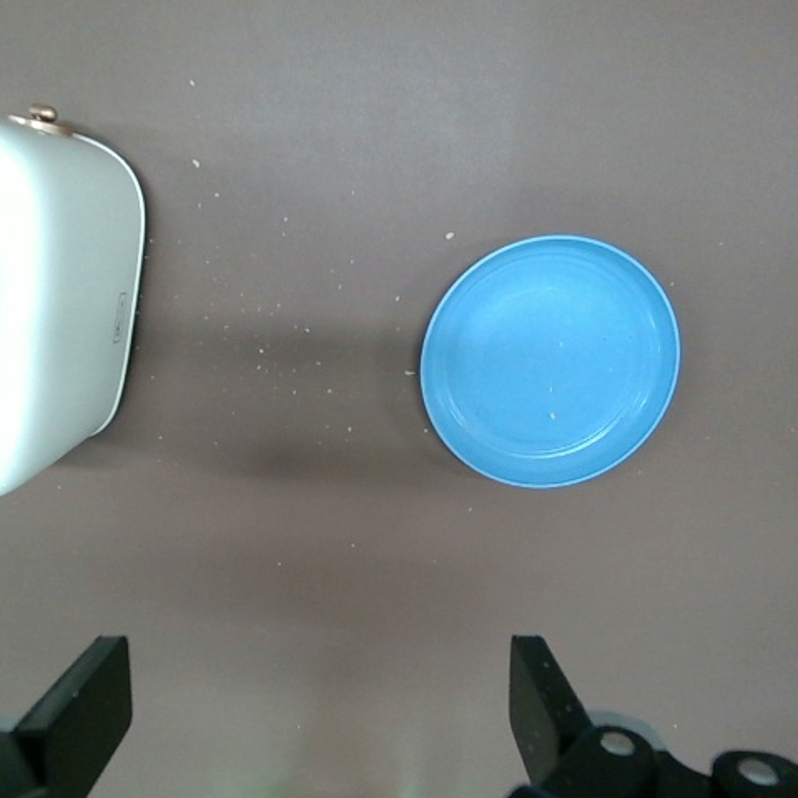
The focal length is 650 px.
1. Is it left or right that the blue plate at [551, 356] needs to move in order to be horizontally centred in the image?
left
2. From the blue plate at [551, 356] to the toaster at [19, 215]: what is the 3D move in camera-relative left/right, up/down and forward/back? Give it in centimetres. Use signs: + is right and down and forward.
-32.8, -6.0, -17.7
